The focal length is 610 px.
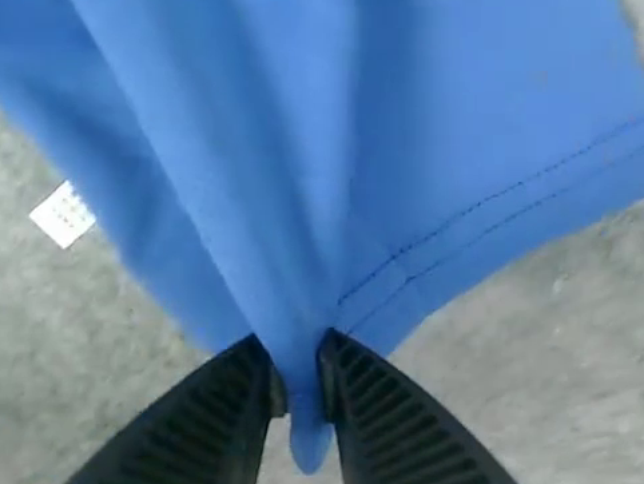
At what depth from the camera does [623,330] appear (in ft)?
0.704

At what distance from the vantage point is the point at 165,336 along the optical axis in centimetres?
20.9

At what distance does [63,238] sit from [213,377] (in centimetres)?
10.6

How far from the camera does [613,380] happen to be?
22.4cm

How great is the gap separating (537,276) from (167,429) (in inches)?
5.75

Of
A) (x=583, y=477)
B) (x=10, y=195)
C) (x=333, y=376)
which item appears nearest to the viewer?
(x=333, y=376)

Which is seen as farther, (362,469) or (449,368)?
(449,368)

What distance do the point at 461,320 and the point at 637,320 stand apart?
0.203 feet

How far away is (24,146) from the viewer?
18.0 centimetres

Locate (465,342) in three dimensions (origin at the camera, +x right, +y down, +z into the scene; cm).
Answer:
(5.1, 3.6, 21.5)

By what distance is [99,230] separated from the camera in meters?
0.192

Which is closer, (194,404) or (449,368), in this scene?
(194,404)

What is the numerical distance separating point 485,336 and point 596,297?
39 millimetres

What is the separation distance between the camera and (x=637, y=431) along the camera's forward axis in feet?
0.772

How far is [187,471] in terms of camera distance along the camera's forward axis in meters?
0.089

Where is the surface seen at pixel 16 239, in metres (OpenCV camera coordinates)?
(-0.096, -0.001, 0.192)

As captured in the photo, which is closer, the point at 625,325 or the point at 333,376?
the point at 333,376

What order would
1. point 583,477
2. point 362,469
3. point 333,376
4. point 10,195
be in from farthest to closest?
point 583,477 → point 10,195 → point 333,376 → point 362,469

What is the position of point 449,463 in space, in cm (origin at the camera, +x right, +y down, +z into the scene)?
(1.9, 3.3, 9.1)

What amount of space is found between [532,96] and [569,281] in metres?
0.075

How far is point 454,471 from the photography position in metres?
0.089

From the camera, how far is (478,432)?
234mm

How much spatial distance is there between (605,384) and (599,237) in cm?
6.2
